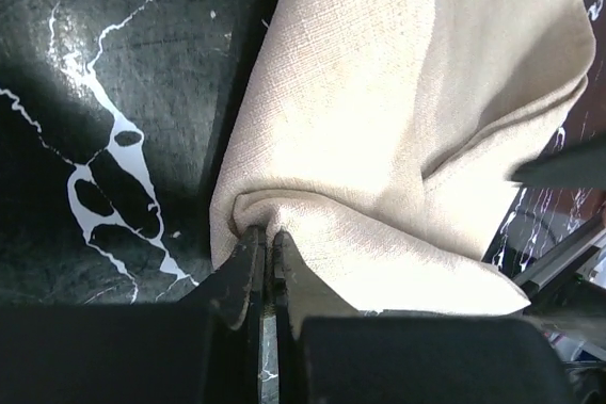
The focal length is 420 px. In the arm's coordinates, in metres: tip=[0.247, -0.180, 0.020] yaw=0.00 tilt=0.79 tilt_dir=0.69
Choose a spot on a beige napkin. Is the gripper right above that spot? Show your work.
Beige napkin: at (460, 89)
Where the gripper would land: (272, 236)
Error right in the picture ≈ 0.126 m
Error up in the picture ≈ 0.040 m
Picture right, in the arm's axes = (cos(yaw), sin(yaw)) = (cos(0.00), sin(0.00)) = (1.000, 0.000)
Picture up, in the arm's axes = (-sin(yaw), cos(yaw)) = (0.000, 1.000)
Move = error right × picture right + error up × picture up = 0.126 × (1.000, 0.000) + 0.040 × (0.000, 1.000) = (0.126, 0.040) m
Goal = tip + move = (0.247, -0.180) + (0.126, 0.040) = (0.373, -0.140) m
Length of the move = √(0.126² + 0.040²) = 0.132 m
Lined up (within 0.02 m)? 0.132 ≥ 0.02, so no
